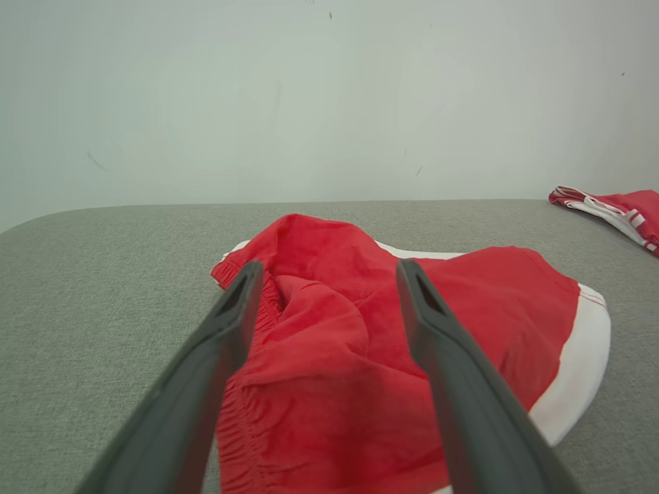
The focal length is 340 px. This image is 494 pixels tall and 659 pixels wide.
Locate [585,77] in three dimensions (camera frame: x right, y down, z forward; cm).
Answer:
(46.5, -30.8, 58.2)

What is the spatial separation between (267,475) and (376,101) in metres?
0.549

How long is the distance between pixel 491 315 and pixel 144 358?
209mm

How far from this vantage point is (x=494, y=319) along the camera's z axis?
6.92 inches

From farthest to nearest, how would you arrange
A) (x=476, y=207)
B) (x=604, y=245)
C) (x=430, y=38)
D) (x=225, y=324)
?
(x=430, y=38) > (x=476, y=207) > (x=604, y=245) > (x=225, y=324)

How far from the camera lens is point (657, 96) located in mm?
616

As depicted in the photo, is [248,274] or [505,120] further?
[505,120]

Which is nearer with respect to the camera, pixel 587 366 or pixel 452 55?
pixel 587 366

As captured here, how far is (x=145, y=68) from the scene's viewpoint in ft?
1.572

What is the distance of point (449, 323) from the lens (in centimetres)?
7.8

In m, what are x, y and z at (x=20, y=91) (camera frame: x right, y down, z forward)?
(-0.470, -0.236, 0.464)

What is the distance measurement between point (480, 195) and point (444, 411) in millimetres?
669

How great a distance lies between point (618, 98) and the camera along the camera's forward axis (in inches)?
23.95

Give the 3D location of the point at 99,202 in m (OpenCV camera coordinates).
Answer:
(-0.400, -0.078, 0.558)

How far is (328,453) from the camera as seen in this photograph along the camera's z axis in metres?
0.133

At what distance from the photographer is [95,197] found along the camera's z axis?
1.817ft

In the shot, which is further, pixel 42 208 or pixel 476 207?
pixel 42 208

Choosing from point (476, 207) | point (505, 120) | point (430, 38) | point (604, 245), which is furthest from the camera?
point (505, 120)

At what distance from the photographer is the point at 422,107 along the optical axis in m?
0.567

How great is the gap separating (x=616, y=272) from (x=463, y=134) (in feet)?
1.200

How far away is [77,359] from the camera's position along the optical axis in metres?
0.206

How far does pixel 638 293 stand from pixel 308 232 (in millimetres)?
297

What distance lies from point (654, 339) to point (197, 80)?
0.611 metres
